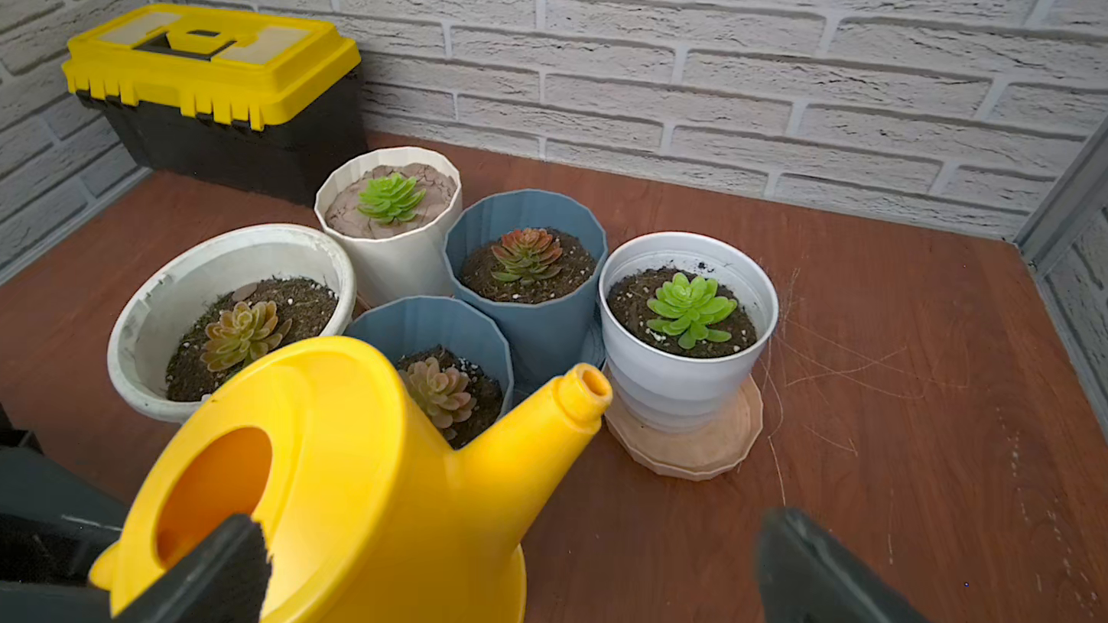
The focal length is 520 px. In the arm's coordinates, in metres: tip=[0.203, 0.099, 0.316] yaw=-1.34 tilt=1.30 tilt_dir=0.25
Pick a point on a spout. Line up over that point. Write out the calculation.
Spout: at (512, 465)
Spot straight below the gripper: below the image
Gap right in the image ~ -0.006 m
Gap up in the image ~ 0.048 m
Image right, in the arm's axes = (cos(yaw), sin(yaw)) = (cos(-1.34), sin(-1.34)) = (0.229, -0.973)
Image up, in the arm's axes = (-sin(yaw), cos(yaw)) = (0.973, 0.229)
Move = gap right * image right + gap up * image up = -0.006 * (0.229, -0.973) + 0.048 * (0.973, 0.229) = (0.045, 0.017) m
Goal = tip + move = (0.203, 0.099) + (0.045, 0.017) = (0.248, 0.116) m
Length of the move = sqrt(0.045**2 + 0.017**2) = 0.048 m
Lined up already (within 0.02 m)? 0.048 >= 0.02, so no
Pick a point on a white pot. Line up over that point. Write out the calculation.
White pot: at (675, 388)
Spot straight below the gripper: below the image
Gap right in the image ~ 0.102 m
Gap up in the image ~ 0.179 m
Image right, in the arm's axes = (cos(yaw), sin(yaw)) = (cos(-1.34), sin(-1.34)) = (0.229, -0.973)
Image up, in the arm's axes = (-sin(yaw), cos(yaw)) = (0.973, 0.229)
Move = gap right * image right + gap up * image up = 0.102 * (0.229, -0.973) + 0.179 * (0.973, 0.229) = (0.198, -0.058) m
Goal = tip + move = (0.203, 0.099) + (0.198, -0.058) = (0.401, 0.041) m
Length of the move = sqrt(0.198**2 + (-0.058)**2) = 0.206 m
Lined up already (within 0.02 m)? 0.206 >= 0.02, so no
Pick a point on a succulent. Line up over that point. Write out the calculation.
Succulent: at (686, 306)
Spot straight below the gripper: below the image
Gap right in the image ~ 0.119 m
Gap up in the image ~ 0.234 m
Image right, in the arm's axes = (cos(yaw), sin(yaw)) = (cos(-1.34), sin(-1.34)) = (0.229, -0.973)
Image up, in the arm's axes = (-sin(yaw), cos(yaw)) = (0.973, 0.229)
Move = gap right * image right + gap up * image up = 0.119 * (0.229, -0.973) + 0.234 * (0.973, 0.229) = (0.255, -0.062) m
Goal = tip + move = (0.203, 0.099) + (0.255, -0.062) = (0.458, 0.037) m
Length of the move = sqrt(0.255**2 + (-0.062)**2) = 0.262 m
Lined up already (within 0.02 m)? 0.262 >= 0.02, so no
